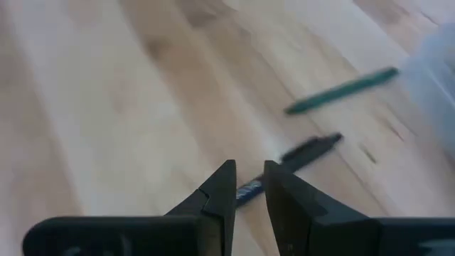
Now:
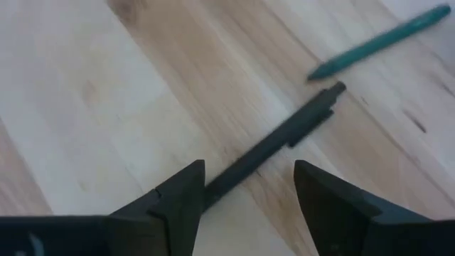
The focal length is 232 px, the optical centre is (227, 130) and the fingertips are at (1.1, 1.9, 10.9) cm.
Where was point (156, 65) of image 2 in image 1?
[171, 91]
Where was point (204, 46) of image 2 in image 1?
[209, 80]
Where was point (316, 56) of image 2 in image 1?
[292, 95]
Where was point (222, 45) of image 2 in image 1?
[222, 80]
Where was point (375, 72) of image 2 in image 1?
[339, 113]
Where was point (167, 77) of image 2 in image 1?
[179, 101]
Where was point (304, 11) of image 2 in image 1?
[287, 61]
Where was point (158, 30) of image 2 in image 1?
[176, 66]
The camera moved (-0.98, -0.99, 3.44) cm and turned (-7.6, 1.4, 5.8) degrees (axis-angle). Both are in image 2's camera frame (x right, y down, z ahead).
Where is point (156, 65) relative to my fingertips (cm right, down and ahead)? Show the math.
In image 1: (171, 91)
Lens distortion: small
Without the rotation = (171, 91) rotated by (7.6, -1.4, -5.8) degrees = (158, 65)
Parallax in x = 158 - 156 = 2 px, too small to triangulate
Estimated depth ≈ 13.3 cm
Right of the camera = (x - centre x) * depth / focal length = (156 - 227) * 13.3 / 232 = -4.1 cm
Down from the camera = (y - centre y) * depth / focal length = (65 - 130) * 13.3 / 232 = -3.7 cm
Offset = (right, down, depth) - fingertips = (-4.1, -3.7, 13.3) - (1.1, 1.9, 10.9) = (-5.2, -5.6, 2.4) cm
Would the fingertips close on that exact spot? no
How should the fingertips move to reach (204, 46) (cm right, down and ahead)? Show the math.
In image 1: (209, 80)
Lens distortion: small
Without the rotation = (209, 80) rotated by (7.6, -1.4, -5.8) degrees = (196, 49)
Parallax in x = 196 - 204 = -8 px, too small to triangulate
Estimated depth ≈ 13.4 cm
Right of the camera = (x - centre x) * depth / focal length = (204 - 227) * 13.4 / 232 = -1.3 cm
Down from the camera = (y - centre y) * depth / focal length = (46 - 130) * 13.4 / 232 = -4.9 cm
Offset = (right, down, depth) - fingertips = (-1.3, -4.9, 13.4) - (1.1, 1.9, 10.9) = (-2.4, -6.8, 2.5) cm
Would the fingertips close on that exact spot? no
